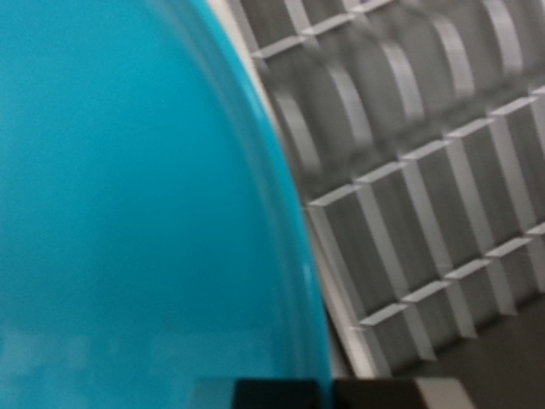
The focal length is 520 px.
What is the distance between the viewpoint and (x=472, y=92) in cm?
33.4

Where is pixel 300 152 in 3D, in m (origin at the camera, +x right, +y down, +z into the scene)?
(0.012, -0.031, 0.316)

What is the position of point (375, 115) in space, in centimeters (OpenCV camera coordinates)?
(5.8, -5.5, 32.3)

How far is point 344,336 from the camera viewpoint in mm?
241

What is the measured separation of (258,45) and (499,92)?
16.0 cm

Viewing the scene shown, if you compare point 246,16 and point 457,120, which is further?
point 457,120

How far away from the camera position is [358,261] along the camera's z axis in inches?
13.05

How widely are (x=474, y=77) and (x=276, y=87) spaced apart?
128 mm

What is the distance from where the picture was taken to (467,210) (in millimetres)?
343

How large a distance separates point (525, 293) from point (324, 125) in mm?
179

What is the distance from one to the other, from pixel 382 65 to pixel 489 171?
0.328 feet

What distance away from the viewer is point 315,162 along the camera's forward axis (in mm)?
318

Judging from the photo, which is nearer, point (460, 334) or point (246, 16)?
point (246, 16)

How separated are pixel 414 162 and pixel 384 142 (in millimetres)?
24

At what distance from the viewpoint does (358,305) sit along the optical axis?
1.095 feet

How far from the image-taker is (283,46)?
12.04 inches

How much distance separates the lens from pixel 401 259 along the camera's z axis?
0.338 metres

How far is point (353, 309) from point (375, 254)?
0.123 ft

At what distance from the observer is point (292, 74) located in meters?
0.309

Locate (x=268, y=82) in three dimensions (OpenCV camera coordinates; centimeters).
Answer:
(-0.8, -7.1, 30.6)
